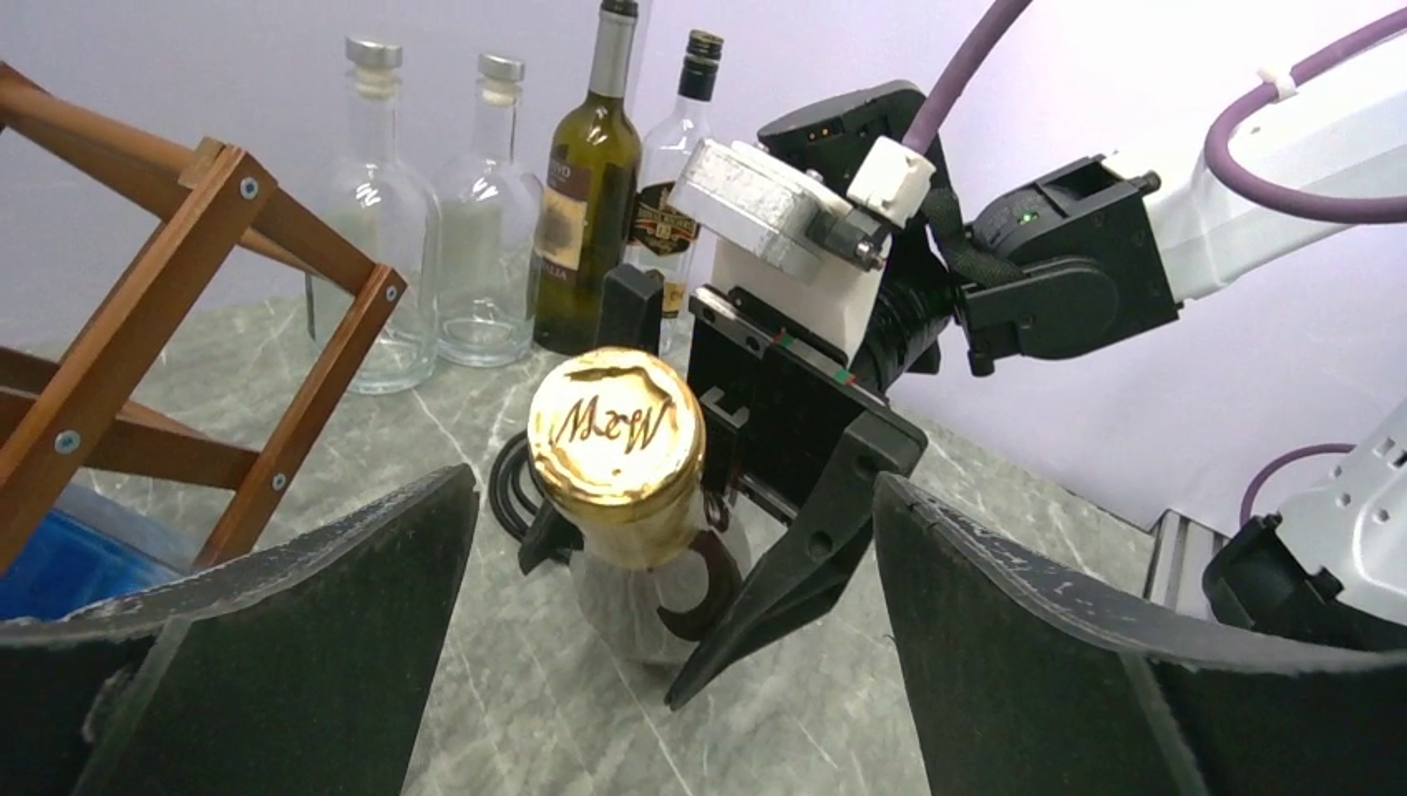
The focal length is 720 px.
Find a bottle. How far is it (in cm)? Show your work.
Location: (593, 166)
Opposite edges: (549, 168), (635, 183)
Size in pixels = √((635 - 549)² + (183 - 168)²) = 87 px
Real size ≈ 7.1 cm
Depth = focal length × real size / size in pixels = 720 × 7.1 / 87 = 58.8 cm
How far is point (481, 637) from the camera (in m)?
0.39
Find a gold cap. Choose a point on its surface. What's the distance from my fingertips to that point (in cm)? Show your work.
Where the fingertips would meet: at (672, 486), depth ≈ 14.9 cm
Gold cap: at (613, 415), depth ≈ 11.0 cm
Forward = object depth - fingertip depth = 11.0 - 14.9 = -3.9 cm
Right of the fingertips ≈ -0.7 cm
Down from the fingertips ≈ -1.5 cm
Straight-line distance = √(forward² + right² + down²) = √((-3.9)² + (-0.7)² + (-1.5)²) = 4.2 cm
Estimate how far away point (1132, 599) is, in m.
0.09
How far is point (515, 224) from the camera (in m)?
0.57
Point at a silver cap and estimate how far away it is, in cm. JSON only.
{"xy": [369, 53], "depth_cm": 44.0}
